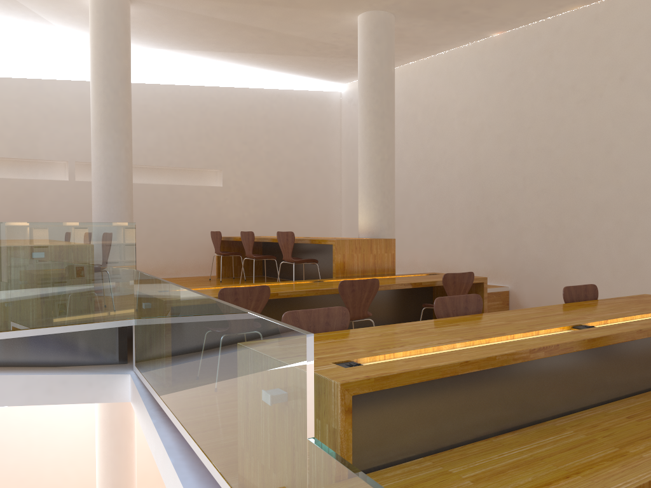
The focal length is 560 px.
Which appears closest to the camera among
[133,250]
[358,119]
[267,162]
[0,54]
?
[133,250]

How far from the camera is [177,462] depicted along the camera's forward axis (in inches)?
124

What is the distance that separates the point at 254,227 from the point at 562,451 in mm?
7408

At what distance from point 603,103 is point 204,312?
16.4ft

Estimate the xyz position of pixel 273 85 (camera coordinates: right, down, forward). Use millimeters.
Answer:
(-858, -2626, 9334)

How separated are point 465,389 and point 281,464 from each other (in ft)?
2.36

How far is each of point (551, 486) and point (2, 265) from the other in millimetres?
3747

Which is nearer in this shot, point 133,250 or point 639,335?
point 639,335

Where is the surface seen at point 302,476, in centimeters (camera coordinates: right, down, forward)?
(-7, 72, 175)

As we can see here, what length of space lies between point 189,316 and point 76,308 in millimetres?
1749

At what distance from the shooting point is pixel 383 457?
1.89 metres

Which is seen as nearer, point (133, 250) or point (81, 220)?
point (133, 250)

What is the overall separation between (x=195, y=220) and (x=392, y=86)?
3750 millimetres

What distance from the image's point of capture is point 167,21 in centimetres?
683

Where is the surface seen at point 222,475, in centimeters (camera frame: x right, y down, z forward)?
(-45, 102, 248)

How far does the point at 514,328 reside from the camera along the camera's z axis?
2.73 meters

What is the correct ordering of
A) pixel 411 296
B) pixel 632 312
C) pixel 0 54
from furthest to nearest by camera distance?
pixel 0 54 → pixel 411 296 → pixel 632 312

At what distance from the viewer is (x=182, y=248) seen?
844 cm

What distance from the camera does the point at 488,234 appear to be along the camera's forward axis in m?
7.15

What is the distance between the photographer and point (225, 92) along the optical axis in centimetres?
876

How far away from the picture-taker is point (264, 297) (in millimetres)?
3964

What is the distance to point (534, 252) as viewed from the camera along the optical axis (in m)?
6.57

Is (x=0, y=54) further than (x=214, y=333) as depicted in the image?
Yes
